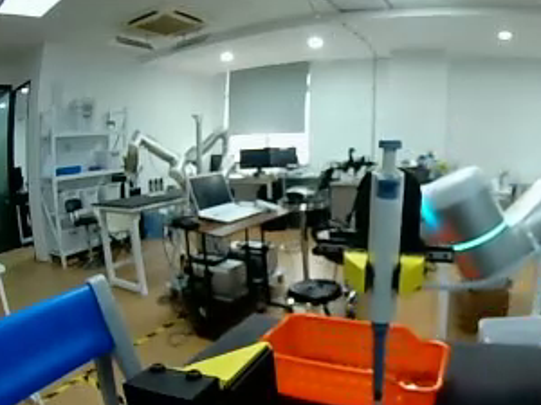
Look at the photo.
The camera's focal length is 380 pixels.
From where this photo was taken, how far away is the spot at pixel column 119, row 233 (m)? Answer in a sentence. The spot at pixel column 119, row 233 appears at a camera distance of 4.669 metres.
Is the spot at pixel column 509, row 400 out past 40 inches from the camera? no
